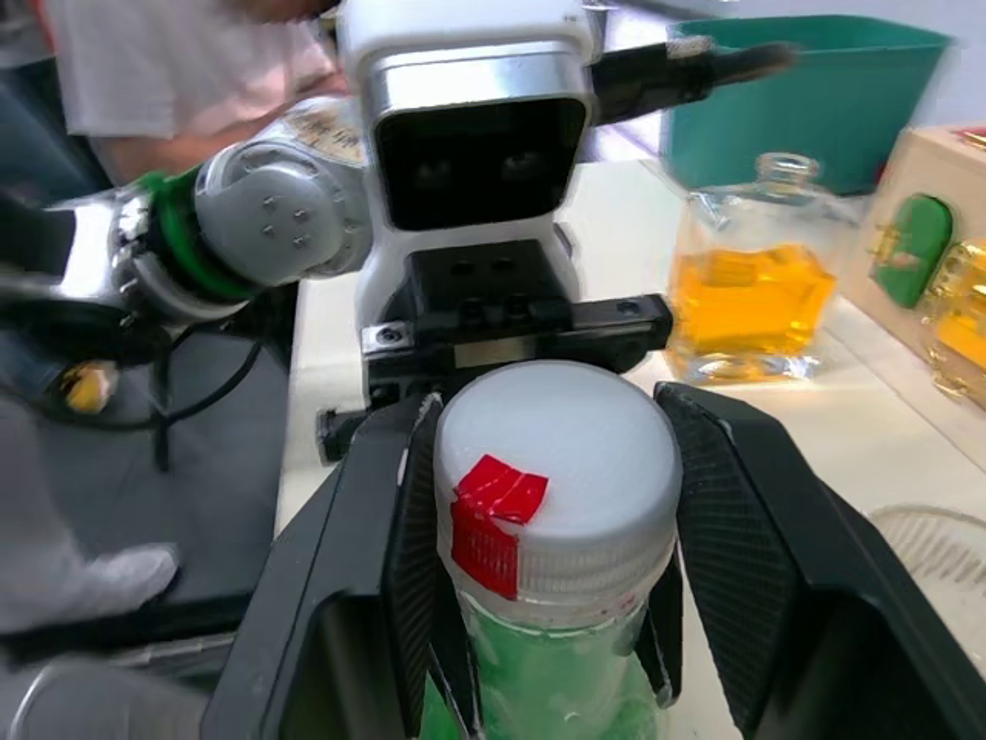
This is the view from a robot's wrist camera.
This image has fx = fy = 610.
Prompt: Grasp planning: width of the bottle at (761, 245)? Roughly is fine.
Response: Something like 95 millimetres.

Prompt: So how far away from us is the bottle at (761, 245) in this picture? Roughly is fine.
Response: 346 millimetres, roughly.

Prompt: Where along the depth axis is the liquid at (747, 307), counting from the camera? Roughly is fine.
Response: Roughly 364 millimetres.

